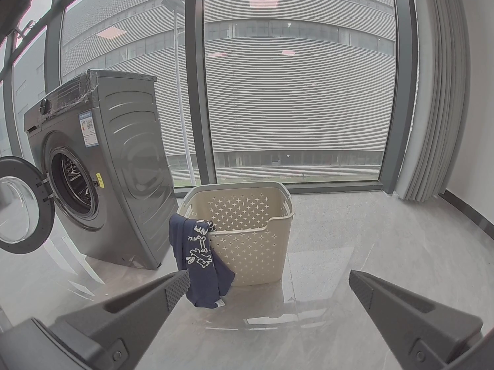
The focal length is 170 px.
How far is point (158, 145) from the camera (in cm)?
73.5
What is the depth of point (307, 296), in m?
0.588
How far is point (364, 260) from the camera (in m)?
0.720
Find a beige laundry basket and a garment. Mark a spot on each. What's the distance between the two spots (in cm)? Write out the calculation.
Beige laundry basket: pixel (252, 215), depth ≈ 76.0 cm
Garment: pixel (210, 277), depth ≈ 48.1 cm
Offset across the image ≈ 18.7 cm
Depth offset = 76.0 - 48.1 = 27.9 cm
Distance = sqrt(offset across the image^2 + depth offset^2) = sqrt(18.7^2 + 27.9^2) = 33.6 cm
